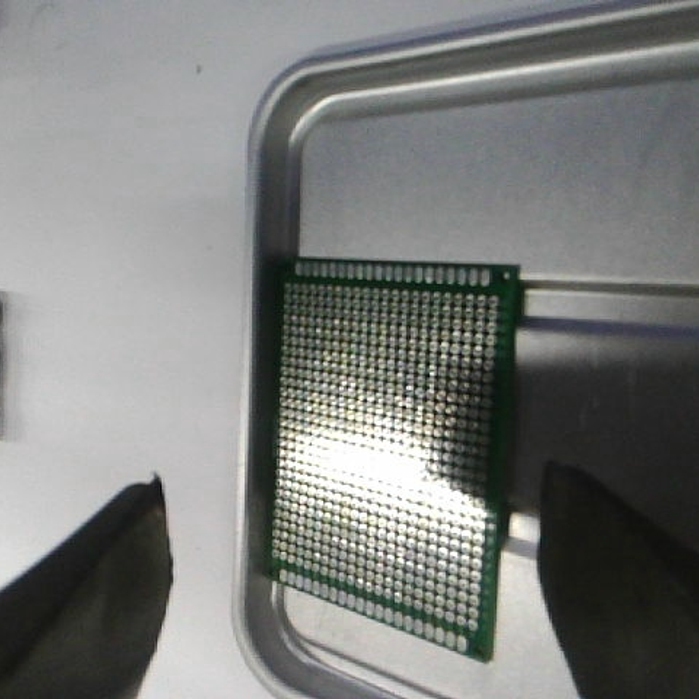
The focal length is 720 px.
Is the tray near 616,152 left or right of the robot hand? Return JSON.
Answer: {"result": "right"}
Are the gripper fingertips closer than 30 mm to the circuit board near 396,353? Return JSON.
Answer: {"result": false}
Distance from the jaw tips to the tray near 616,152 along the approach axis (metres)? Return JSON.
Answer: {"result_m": 0.034}
